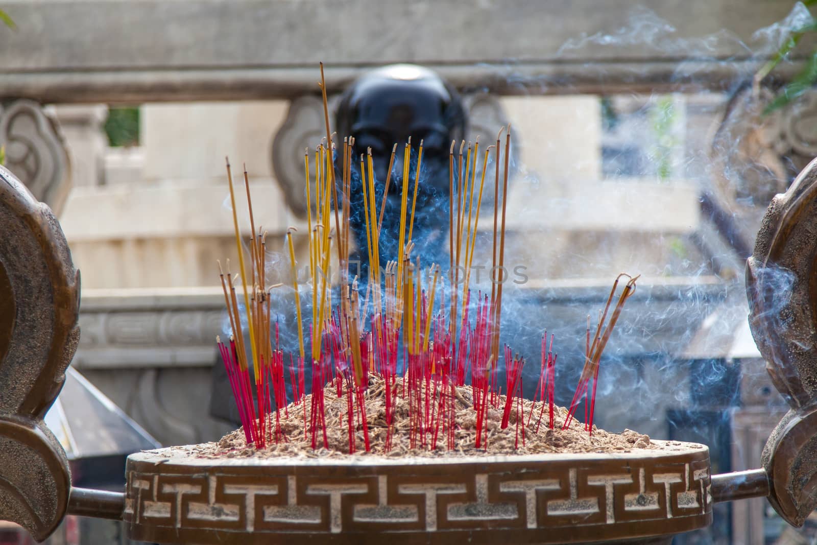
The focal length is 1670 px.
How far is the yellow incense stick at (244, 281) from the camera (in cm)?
249.4
